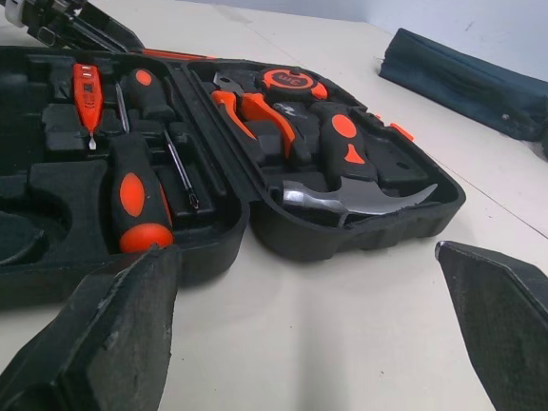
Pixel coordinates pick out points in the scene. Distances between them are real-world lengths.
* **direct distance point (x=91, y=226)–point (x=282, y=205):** 92 millimeters
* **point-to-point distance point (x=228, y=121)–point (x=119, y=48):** 165 millimeters
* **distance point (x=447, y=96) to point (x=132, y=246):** 467 millimeters
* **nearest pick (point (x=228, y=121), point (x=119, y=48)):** point (x=228, y=121)
